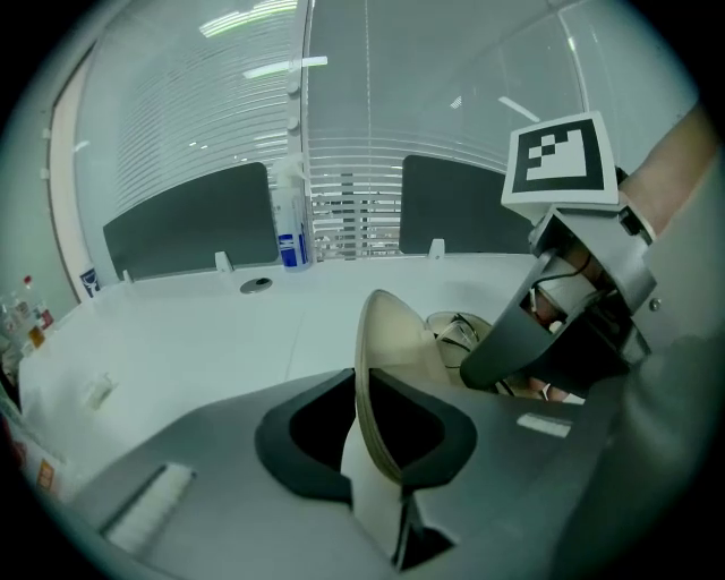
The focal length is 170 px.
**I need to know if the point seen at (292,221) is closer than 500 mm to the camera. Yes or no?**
yes

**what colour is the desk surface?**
white

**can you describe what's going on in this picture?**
a gripper is working over a white desk, with a beige curved object between its jaws. to the right, a hand-held device with a black and white square marker on it reaches in toward the same spot. behind the desk there are dark divider panels and glass with blinds.

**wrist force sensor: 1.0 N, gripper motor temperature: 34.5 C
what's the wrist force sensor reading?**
1.0 N

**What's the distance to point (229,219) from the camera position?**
~337 mm

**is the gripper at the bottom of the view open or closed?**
it looks closed on a thin beige edge, with its tips nearly together.

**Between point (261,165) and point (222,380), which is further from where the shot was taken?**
point (261,165)

